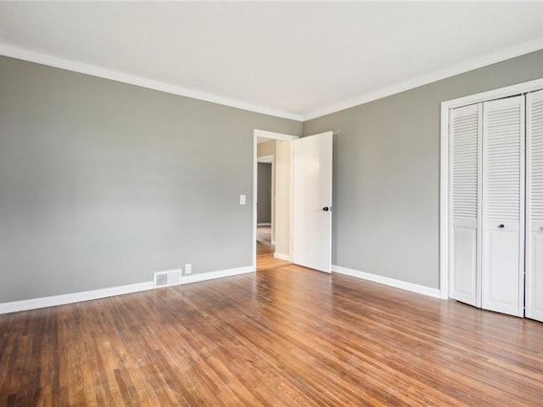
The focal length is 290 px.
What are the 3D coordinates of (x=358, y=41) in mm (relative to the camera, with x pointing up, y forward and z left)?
(1562, 2784, -833)

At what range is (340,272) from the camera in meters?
4.68

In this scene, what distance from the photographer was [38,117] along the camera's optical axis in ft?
10.0

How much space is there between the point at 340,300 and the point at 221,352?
66.9 inches

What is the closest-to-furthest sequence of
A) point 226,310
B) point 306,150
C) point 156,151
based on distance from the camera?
1. point 226,310
2. point 156,151
3. point 306,150

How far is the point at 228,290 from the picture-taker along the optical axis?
12.4ft

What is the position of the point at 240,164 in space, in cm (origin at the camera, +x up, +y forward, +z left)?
(62, 461, 50)

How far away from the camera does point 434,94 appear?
141 inches

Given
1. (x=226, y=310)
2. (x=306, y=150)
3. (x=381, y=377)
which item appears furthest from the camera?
(x=306, y=150)

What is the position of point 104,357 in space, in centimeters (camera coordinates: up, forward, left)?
(-117, 216, 127)

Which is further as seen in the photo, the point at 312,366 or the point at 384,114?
the point at 384,114

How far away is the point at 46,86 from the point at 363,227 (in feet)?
14.4

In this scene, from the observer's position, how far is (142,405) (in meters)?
1.67

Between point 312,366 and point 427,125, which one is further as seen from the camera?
point 427,125

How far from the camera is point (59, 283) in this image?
10.4 feet

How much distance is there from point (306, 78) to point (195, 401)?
3513 mm

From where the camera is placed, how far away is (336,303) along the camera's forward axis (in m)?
3.35

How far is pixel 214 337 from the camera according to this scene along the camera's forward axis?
250cm

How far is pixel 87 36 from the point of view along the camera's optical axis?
8.89 feet

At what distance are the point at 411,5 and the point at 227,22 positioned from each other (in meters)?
1.49

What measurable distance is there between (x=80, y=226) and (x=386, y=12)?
3738mm

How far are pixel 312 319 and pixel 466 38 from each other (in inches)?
122

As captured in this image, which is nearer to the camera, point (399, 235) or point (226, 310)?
point (226, 310)
